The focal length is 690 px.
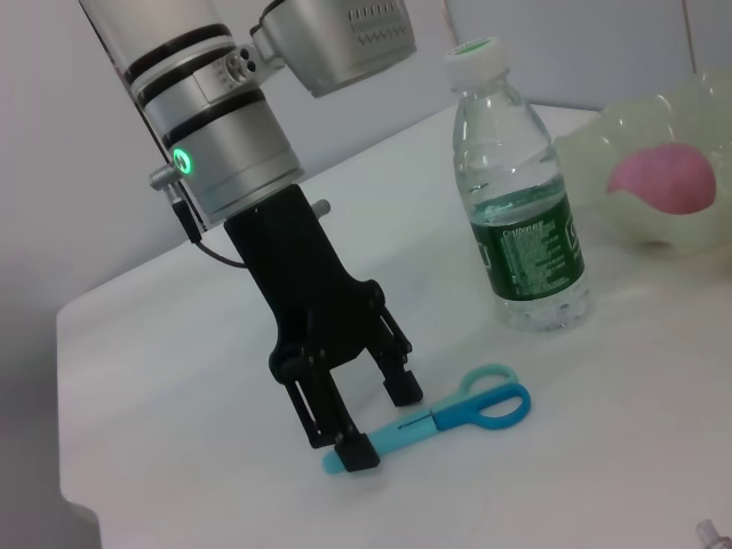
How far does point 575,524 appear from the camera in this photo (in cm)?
31.2

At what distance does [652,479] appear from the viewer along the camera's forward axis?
12.49 inches

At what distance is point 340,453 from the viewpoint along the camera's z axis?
36.4 cm

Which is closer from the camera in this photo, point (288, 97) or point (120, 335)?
point (120, 335)

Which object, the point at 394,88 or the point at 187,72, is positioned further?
the point at 394,88

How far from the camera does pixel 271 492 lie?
406 millimetres

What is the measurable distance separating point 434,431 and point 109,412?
302 mm

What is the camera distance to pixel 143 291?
0.775 metres

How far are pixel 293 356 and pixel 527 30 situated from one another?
576 millimetres

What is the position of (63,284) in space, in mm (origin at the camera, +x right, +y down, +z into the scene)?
(-372, 10, 839)

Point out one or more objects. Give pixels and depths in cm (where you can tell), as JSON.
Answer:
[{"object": "pink peach", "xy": [670, 184], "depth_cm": 44.9}, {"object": "clear bottle", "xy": [519, 219]}]

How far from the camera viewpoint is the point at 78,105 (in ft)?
2.625

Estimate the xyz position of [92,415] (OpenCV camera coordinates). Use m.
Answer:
(-0.229, 0.114, 0.570)

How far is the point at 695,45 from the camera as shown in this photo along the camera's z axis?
585 millimetres

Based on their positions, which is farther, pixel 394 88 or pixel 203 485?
pixel 394 88

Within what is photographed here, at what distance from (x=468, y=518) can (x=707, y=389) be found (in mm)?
137

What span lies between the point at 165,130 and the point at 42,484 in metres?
0.723

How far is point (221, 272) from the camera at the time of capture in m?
0.736
